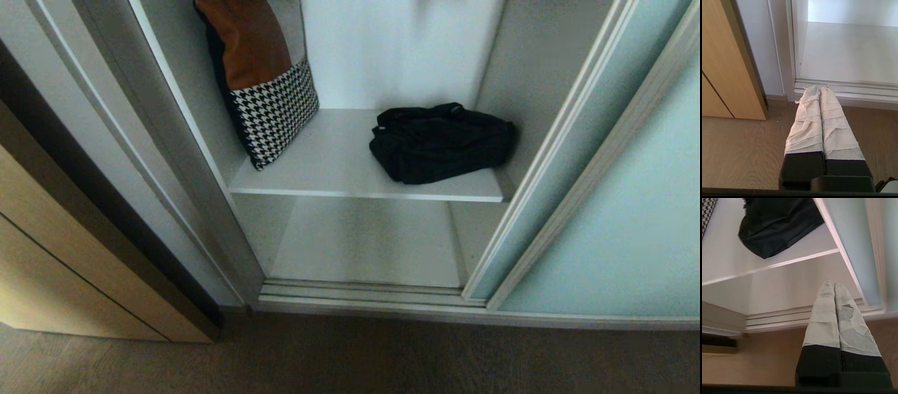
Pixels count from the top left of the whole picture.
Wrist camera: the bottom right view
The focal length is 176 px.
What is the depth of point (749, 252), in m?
0.611
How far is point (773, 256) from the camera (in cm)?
56.1
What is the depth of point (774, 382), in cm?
97.5
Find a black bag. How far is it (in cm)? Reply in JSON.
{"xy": [777, 223], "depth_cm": 45.9}
